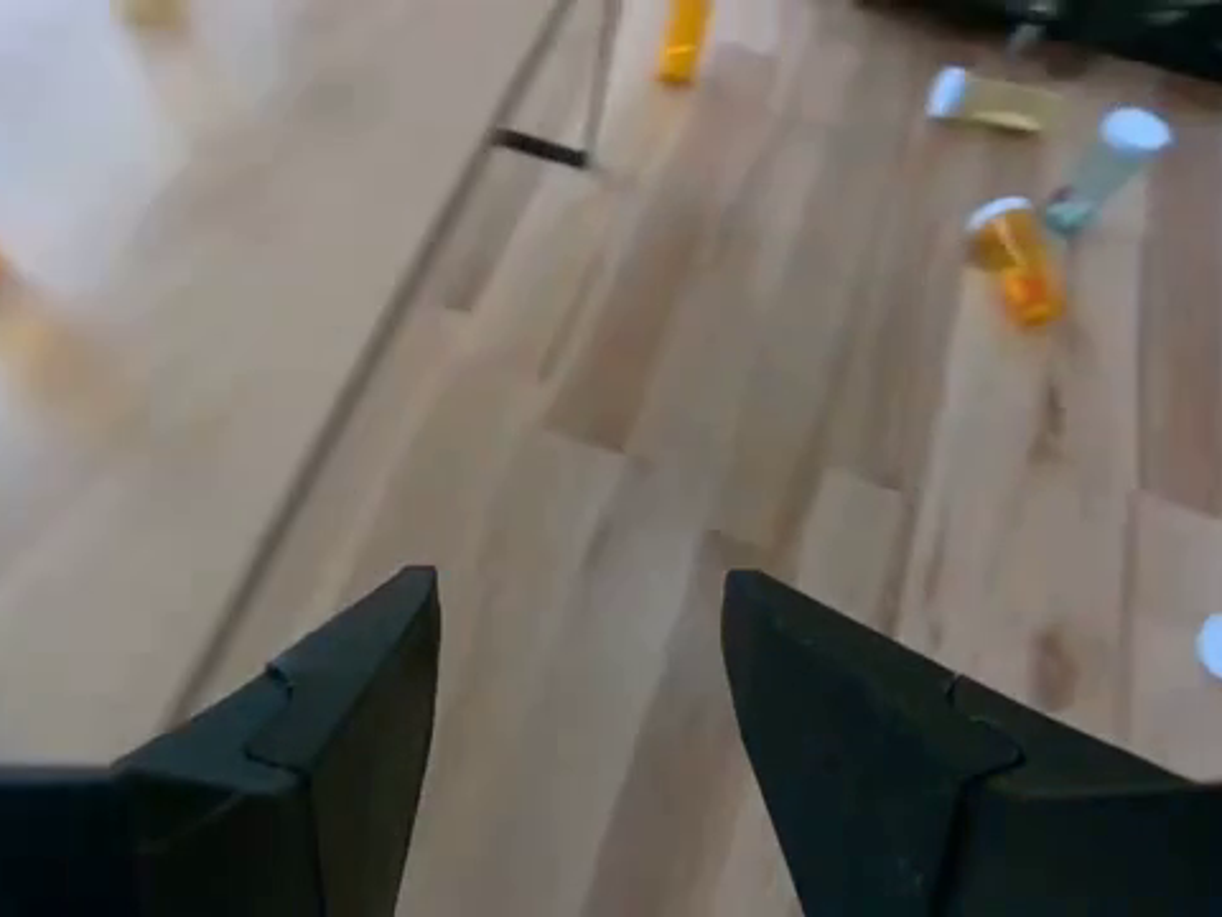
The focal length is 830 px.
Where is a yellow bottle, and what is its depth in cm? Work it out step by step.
Pixel: (1006, 230)
Edge pixels: (991, 202), (1034, 325)
Apparent span = sqrt((1034 - 991)^2 + (325 - 202)^2) = 130 px
True span ≈ 6.6 cm
Depth = focal length * true span / apparent span = 830 * 6.6 / 130 = 42.1 cm
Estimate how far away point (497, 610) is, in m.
0.336
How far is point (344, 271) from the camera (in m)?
0.225
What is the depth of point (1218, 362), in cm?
40.0
